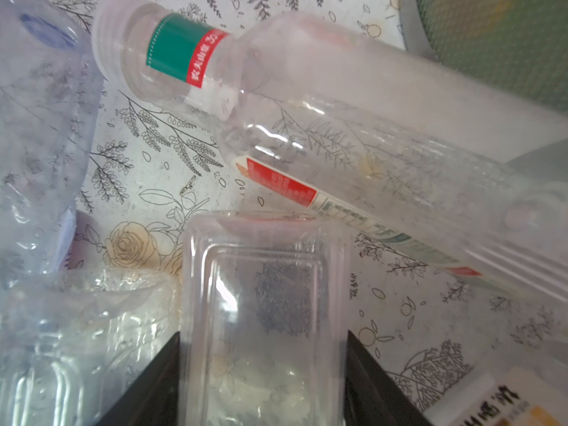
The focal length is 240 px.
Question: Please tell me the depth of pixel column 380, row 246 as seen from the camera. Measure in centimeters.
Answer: I'd estimate 14.4 cm.

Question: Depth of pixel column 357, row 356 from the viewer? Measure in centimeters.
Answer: About 8.3 cm.

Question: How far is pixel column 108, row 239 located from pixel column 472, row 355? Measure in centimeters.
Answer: They're about 21.2 cm apart.

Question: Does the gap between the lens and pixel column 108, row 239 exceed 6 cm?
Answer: yes

